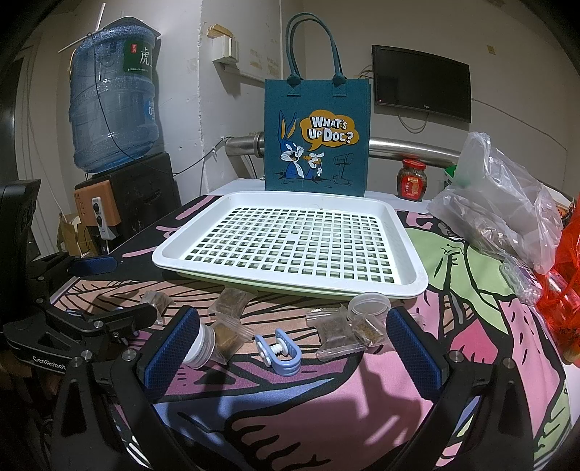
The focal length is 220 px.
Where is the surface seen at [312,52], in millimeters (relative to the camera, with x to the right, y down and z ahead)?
(154, -1429, 1203)

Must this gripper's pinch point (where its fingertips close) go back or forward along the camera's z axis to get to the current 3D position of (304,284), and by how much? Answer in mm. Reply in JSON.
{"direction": "forward", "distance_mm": 62}

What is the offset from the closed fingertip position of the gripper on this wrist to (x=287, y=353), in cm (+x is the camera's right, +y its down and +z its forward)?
(-0.4, 5.1, 3.2)

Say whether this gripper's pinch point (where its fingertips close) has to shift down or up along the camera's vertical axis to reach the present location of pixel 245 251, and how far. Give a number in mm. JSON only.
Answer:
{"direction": "up", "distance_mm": 26}

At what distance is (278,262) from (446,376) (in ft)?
0.727

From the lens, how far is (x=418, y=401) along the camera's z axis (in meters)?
0.116

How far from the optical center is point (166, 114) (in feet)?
1.647

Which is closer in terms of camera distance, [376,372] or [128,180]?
[376,372]

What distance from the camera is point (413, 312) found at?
19.8 cm

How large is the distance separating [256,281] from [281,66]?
46.13 inches

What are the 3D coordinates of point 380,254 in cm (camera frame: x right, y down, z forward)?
(11.6, 1.5, 27.5)

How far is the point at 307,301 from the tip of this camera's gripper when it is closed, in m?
0.098

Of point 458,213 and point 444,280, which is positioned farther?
point 458,213

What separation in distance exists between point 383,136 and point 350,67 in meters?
0.577

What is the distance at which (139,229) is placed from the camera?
0.452 meters

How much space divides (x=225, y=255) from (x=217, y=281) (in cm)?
4.7

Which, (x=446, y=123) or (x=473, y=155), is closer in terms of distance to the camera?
(x=473, y=155)

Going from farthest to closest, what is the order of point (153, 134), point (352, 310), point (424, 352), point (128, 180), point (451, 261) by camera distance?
point (153, 134), point (128, 180), point (451, 261), point (352, 310), point (424, 352)

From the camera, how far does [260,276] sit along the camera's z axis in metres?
0.201

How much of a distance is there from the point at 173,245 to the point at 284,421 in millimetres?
248

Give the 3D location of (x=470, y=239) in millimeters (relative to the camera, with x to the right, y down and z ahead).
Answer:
(318, -7, 302)

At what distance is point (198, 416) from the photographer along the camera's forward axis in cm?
11.4

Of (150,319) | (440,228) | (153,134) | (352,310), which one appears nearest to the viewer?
(150,319)

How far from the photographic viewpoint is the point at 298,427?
0.112 metres

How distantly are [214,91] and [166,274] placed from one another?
0.549m

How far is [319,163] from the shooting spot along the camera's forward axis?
511 mm

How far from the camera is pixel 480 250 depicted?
28.0cm
